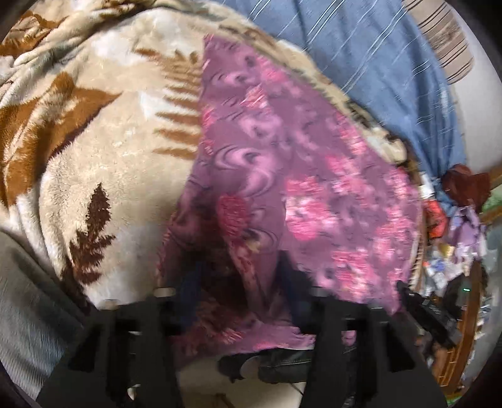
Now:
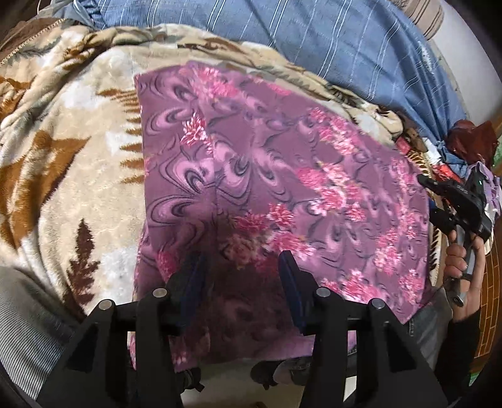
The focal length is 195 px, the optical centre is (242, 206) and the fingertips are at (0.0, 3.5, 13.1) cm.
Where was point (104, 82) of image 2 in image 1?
[144, 40]
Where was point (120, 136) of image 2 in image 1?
[156, 101]
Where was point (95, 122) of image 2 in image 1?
[129, 79]
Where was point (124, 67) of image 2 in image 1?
[167, 31]
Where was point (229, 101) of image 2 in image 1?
[280, 85]
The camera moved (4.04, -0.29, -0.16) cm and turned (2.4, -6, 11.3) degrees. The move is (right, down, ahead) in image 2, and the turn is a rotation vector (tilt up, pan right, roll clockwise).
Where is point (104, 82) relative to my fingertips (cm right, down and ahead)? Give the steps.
Same point in image 1: (144, 40)
Lens distortion: too large to triangulate
Estimated depth: about 15.1 cm
Right of the camera: about -16.3 cm
Down from the camera: about -14.7 cm
From the fingertips = (right, down, depth) - fingertips = (-16.3, -14.7, 15.1) - (0.0, 3.5, 13.1) = (-16.3, -18.2, 2.0) cm
Between the fingers? no
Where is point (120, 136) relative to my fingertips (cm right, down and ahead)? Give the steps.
Same point in image 1: (156, 101)
Lens distortion: too large to triangulate
Estimated depth: about 14.3 cm
Right of the camera: about -11.1 cm
Down from the camera: about -6.3 cm
From the fingertips = (right, down, depth) - fingertips = (-11.1, -6.3, 14.3) - (0.0, 3.5, 13.1) = (-11.1, -9.8, 1.2) cm
Between the fingers? no
